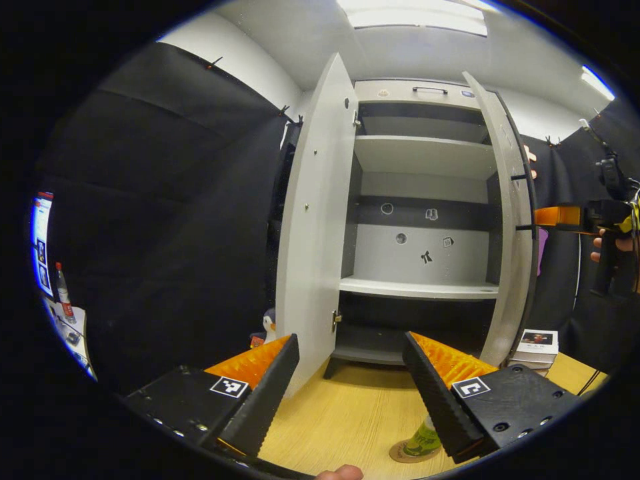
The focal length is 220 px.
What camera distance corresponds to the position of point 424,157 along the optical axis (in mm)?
544

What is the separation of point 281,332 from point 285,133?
50.70 inches

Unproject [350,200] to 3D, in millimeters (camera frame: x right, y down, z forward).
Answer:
(81, -123, 568)

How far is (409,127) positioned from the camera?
59.0cm

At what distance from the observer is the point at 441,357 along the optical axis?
0.310 feet

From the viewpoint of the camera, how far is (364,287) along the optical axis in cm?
44.0

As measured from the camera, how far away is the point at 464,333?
514mm

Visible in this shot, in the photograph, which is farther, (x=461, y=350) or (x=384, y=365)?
(x=384, y=365)

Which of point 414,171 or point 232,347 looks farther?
point 232,347

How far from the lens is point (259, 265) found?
3.535ft

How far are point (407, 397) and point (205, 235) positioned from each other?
3.028 ft

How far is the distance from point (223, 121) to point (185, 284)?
2.570ft

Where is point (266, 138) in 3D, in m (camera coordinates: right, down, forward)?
(-0.312, -0.620, 1.017)

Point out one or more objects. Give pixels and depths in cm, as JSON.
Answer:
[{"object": "cabinet", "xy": [424, 200], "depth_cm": 64.9}]

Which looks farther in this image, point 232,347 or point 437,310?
point 232,347

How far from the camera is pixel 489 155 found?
1.358 feet

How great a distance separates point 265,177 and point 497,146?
103.6cm

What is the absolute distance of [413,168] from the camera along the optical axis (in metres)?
0.634
